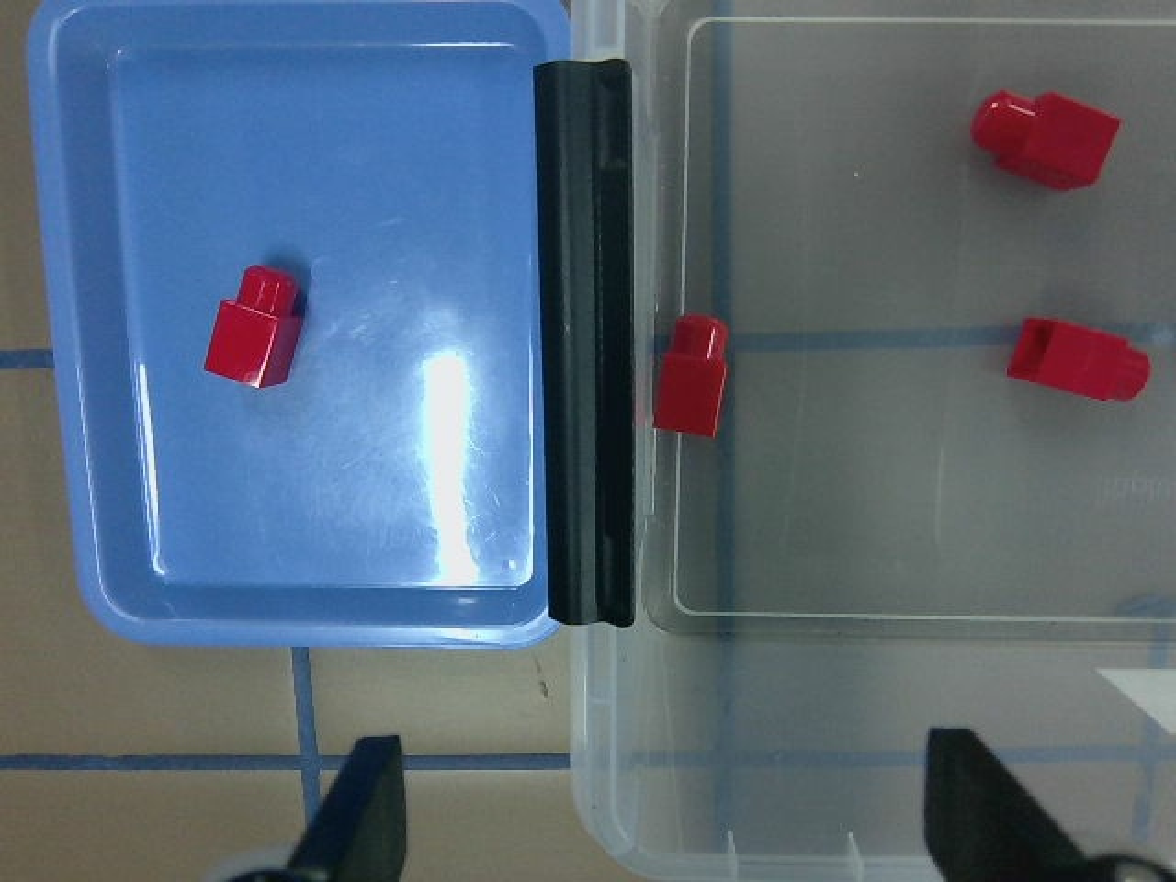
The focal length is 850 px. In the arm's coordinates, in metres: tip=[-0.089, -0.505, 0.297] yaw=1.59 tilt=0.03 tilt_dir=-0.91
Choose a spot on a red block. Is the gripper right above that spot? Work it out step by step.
Red block: pixel (1051, 138)
Spot straight below the gripper: (641, 574)
Error right in the image ~ 0.192 m
Error up in the image ~ 0.162 m
Image right, in the arm's axes = (cos(yaw), sin(yaw)) = (cos(1.59), sin(1.59)) = (-0.019, 1.000)
Image up, in the arm's axes = (-sin(yaw), cos(yaw)) = (-1.000, -0.019)
Move = error right * image right + error up * image up = 0.192 * (-0.019, 1.000) + 0.162 * (-1.000, -0.019) = (-0.166, 0.189) m
Goal = tip + move = (-0.089, -0.505) + (-0.166, 0.189) = (-0.255, -0.316) m
Distance to move = sqrt((-0.166)**2 + 0.189**2) = 0.252 m
Lined up (within 0.02 m)? 0.252 >= 0.02, so no
